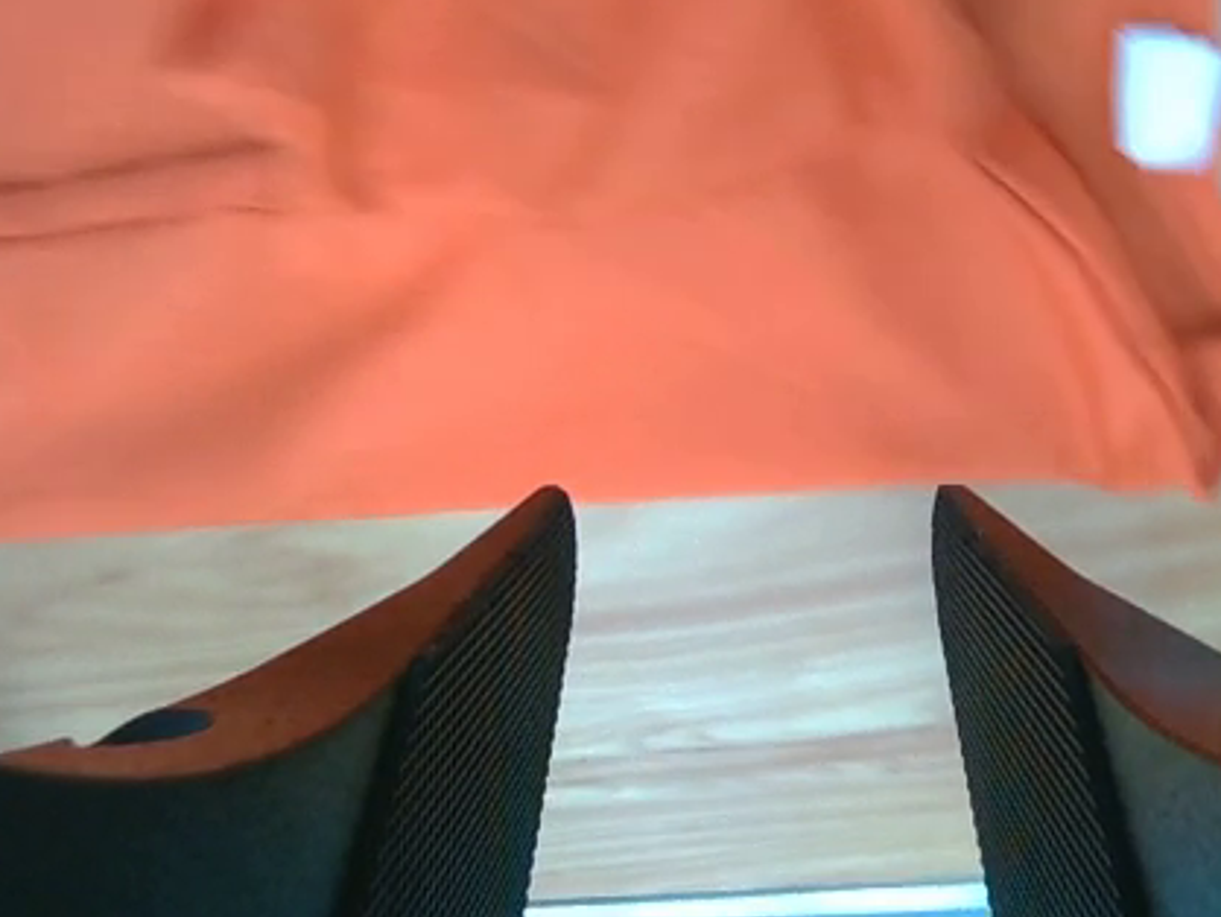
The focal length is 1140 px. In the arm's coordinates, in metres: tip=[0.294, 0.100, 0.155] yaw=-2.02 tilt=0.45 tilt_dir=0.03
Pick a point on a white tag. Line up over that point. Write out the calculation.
White tag: pixel (1172, 77)
Going straight down, the gripper lands at: (878, 201)
Error right in the image ≈ 0.060 m
Error up in the image ≈ 0.029 m
Image right, in the arm's axes = (cos(yaw), sin(yaw)) = (cos(-2.02), sin(-2.02)) = (-0.434, -0.901)
Image up, in the arm's axes = (-sin(yaw), cos(yaw)) = (0.901, -0.434)
Move = error right · image right + error up · image up = 0.060 · (-0.434, -0.901) + 0.029 · (0.901, -0.434) = (0.000, -0.067) m
Goal = tip + move = (0.294, 0.100) + (0.000, -0.067) = (0.294, 0.033) m
Distance to move = √(0.000² + (-0.067)²) = 0.067 m
Lined up before the move (within 0.02 m)? 0.067 ≥ 0.02, so no
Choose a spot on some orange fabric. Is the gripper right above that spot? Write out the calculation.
Orange fabric: pixel (413, 80)
Going straight down, the gripper lands at: (878, 201)
Error right in the image ≈ -0.113 m
Error up in the image ≈ 0.022 m
Image right, in the arm's axes = (cos(yaw), sin(yaw)) = (cos(-2.02), sin(-2.02)) = (-0.434, -0.901)
Image up, in the arm's axes = (-sin(yaw), cos(yaw)) = (0.901, -0.434)
Move = error right · image right + error up · image up = -0.113 · (-0.434, -0.901) + 0.022 · (0.901, -0.434) = (0.069, 0.092) m
Goal = tip + move = (0.294, 0.100) + (0.069, 0.092) = (0.363, 0.192) m
Distance to move = √(0.069² + 0.092²) = 0.115 m
Lined up (within 0.02 m)? 0.115 ≥ 0.02, so no
